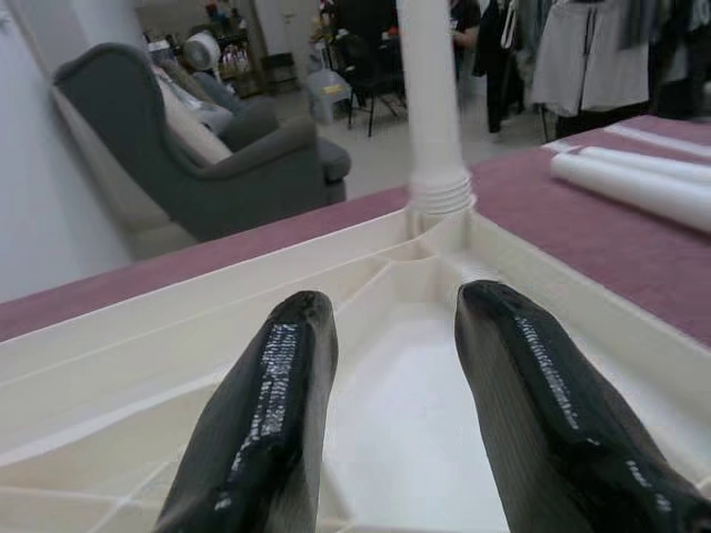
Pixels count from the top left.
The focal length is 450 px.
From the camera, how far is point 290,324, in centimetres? Around 7.4 cm.
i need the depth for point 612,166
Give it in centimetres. I'd say 41.2 cm.
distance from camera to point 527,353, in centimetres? It's about 6.8 cm away.
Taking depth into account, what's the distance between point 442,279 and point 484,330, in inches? Estimated: 9.0 in.
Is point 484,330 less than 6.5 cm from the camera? No.
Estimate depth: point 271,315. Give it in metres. Close to 0.080 m.
